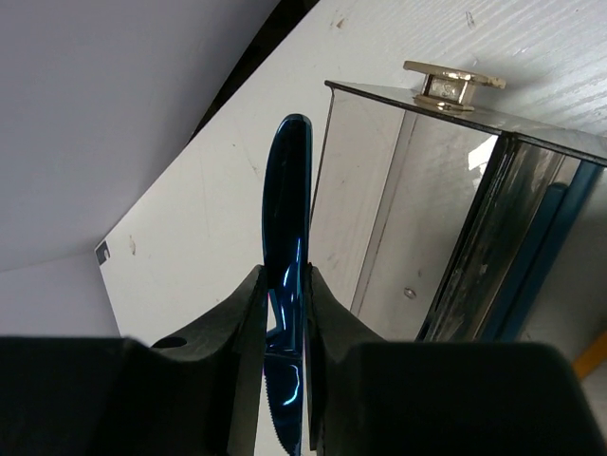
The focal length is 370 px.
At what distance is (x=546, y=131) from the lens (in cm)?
13.3

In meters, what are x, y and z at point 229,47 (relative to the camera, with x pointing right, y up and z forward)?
(-0.058, 0.147, 0.291)

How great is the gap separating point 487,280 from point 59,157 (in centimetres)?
39.0

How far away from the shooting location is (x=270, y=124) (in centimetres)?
29.1

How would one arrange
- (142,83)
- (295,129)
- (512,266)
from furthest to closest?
1. (142,83)
2. (512,266)
3. (295,129)

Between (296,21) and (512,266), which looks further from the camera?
(296,21)

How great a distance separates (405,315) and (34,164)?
0.371m

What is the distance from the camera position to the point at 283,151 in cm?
12.0

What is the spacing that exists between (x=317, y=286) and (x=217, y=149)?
0.269 metres

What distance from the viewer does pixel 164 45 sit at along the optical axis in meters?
0.266

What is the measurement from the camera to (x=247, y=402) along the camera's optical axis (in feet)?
0.262

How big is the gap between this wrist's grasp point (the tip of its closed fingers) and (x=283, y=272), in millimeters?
12

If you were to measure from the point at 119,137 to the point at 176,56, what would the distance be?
0.410 ft

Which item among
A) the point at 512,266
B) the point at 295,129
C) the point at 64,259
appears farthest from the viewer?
the point at 64,259

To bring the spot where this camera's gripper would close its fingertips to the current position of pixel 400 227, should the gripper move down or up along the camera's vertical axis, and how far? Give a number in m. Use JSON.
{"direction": "up", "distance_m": 0.020}

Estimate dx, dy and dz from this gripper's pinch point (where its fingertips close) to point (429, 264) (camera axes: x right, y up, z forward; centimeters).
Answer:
(7.8, -0.1, 6.4)

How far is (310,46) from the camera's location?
9.61 inches

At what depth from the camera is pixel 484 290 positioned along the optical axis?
7.36 inches

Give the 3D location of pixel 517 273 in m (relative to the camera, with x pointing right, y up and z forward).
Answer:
(0.101, -0.019, 0.175)

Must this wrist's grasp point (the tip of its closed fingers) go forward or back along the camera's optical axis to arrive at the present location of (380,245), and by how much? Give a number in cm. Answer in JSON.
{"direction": "forward", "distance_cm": 8.6}

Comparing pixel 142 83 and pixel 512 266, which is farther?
pixel 142 83

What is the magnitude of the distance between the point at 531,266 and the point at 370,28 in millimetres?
153

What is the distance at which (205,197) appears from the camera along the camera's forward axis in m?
0.392

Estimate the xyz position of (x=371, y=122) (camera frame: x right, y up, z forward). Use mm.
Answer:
(36, 59, 196)

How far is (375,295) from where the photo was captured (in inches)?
9.76

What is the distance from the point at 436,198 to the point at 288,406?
0.129 metres

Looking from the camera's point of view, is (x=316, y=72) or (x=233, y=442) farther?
(x=316, y=72)
